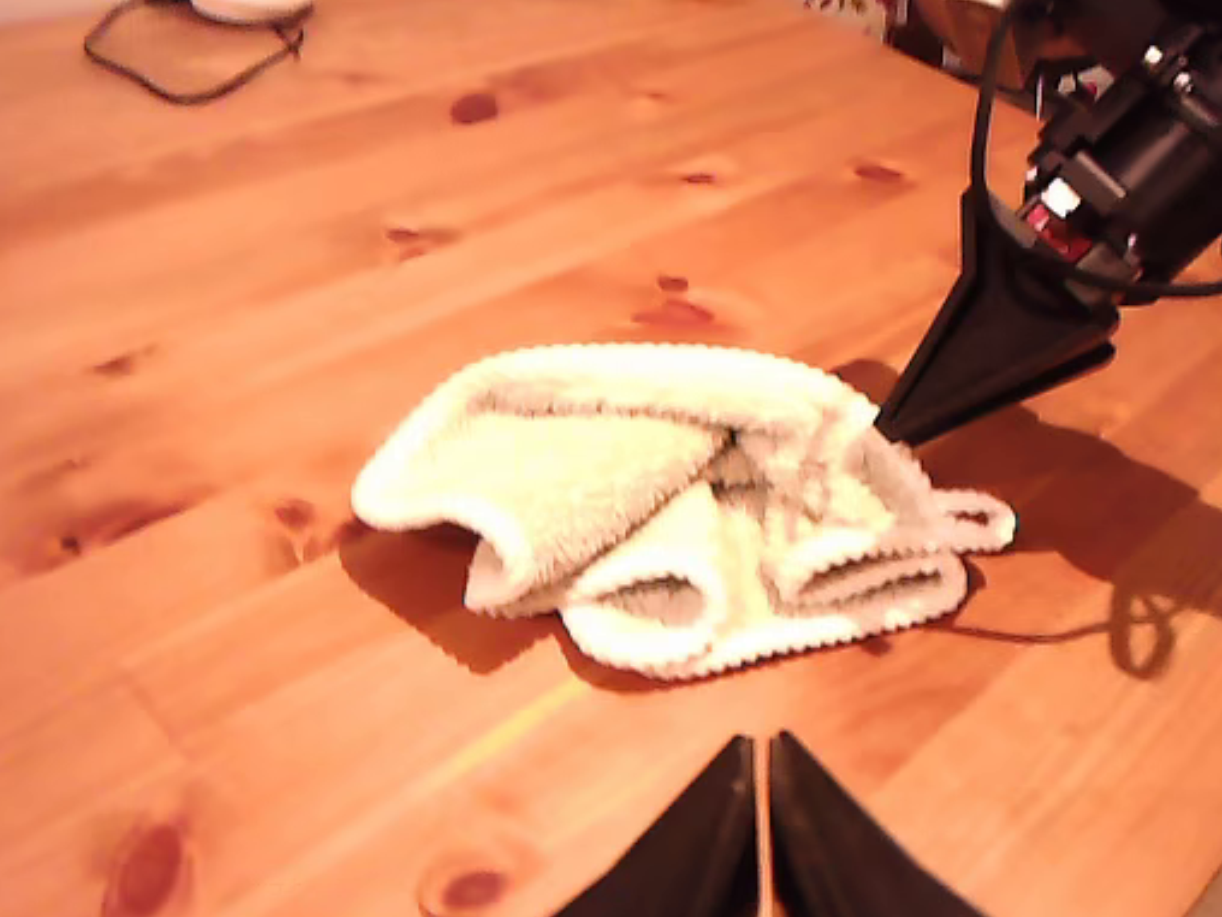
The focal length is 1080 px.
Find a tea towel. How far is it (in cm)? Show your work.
Location: (636, 504)
Edges: (354, 512), (1013, 512)
Apparent size = 1013 - 354 = 659 px
Physical size ≈ 23.3 cm
Depth = focal length × physical size / apparent size = 1080 × 23.3 / 659 = 38.2 cm
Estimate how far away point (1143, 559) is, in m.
0.434
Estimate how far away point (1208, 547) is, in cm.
44.4
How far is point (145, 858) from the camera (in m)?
0.296
